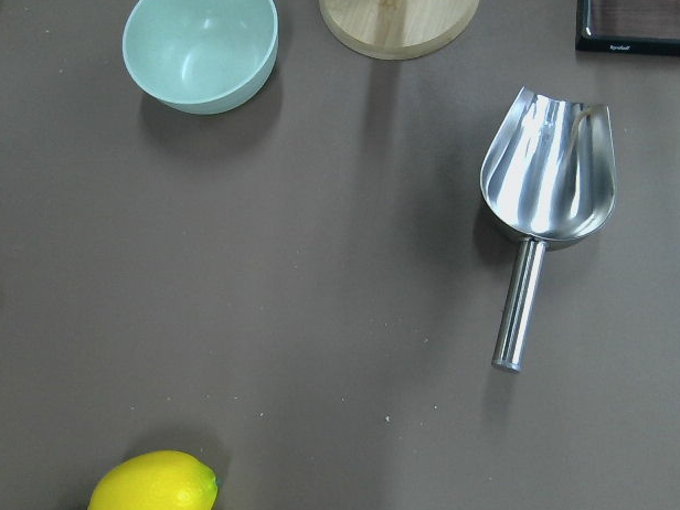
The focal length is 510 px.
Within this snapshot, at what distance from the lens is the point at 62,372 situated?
427 mm

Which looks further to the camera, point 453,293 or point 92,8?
point 92,8

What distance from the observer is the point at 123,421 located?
1.347 feet

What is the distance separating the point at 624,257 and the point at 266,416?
0.999 feet

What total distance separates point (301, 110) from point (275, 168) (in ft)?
0.194

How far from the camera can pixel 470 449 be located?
1.232ft

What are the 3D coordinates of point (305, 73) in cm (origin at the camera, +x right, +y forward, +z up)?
(-3.2, 47.0, 16.8)

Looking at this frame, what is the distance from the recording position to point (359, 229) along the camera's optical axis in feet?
1.400

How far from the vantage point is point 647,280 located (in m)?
0.390

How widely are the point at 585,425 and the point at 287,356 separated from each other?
22.8cm

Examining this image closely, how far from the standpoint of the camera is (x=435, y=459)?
14.83 inches

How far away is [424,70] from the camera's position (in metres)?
0.456

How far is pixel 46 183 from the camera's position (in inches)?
18.59

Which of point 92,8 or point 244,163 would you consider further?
point 92,8

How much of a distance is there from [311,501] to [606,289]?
0.275 m

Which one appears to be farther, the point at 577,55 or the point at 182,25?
the point at 182,25

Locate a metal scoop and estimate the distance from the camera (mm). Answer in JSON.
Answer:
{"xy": [546, 198], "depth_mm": 389}

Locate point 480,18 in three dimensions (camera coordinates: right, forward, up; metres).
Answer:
(0.128, 0.462, 0.216)
